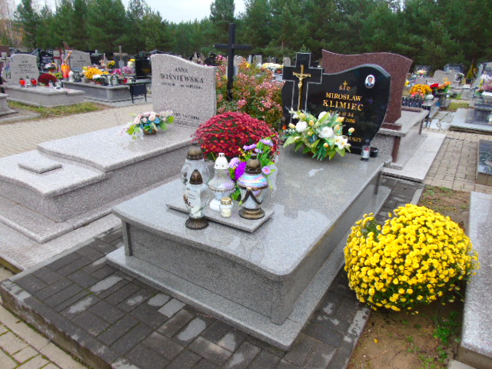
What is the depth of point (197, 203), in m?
2.039
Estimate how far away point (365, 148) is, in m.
3.421
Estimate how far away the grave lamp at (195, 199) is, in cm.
211.3
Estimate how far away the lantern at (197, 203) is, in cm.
211.3
